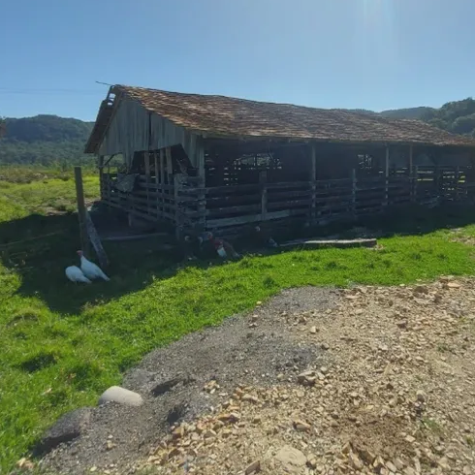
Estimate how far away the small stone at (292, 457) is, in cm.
307.0
